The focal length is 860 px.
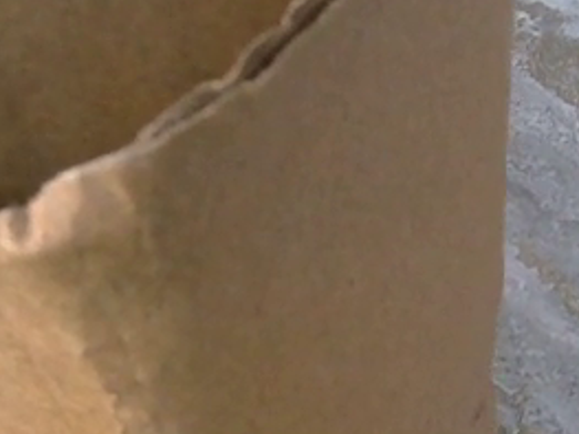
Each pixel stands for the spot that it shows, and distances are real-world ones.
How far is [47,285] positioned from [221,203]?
0.49 inches

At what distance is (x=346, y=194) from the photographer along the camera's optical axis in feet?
0.229

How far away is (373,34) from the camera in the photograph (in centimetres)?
6.6

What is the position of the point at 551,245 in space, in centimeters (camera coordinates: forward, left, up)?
(24.2, -7.4, -0.8)

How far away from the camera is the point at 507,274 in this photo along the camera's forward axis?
0.790 ft

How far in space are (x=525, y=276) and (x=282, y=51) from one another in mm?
194

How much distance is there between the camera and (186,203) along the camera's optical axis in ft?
0.178

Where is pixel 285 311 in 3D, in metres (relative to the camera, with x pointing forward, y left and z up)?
(0.067, 0.000, -0.007)

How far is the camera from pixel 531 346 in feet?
0.740

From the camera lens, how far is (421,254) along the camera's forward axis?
0.085 meters

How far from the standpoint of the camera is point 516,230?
0.249 meters

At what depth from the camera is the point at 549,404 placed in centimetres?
21.5

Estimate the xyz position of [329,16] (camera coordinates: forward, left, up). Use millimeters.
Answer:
(61, -3, 14)

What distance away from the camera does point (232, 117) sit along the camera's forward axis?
5.6cm
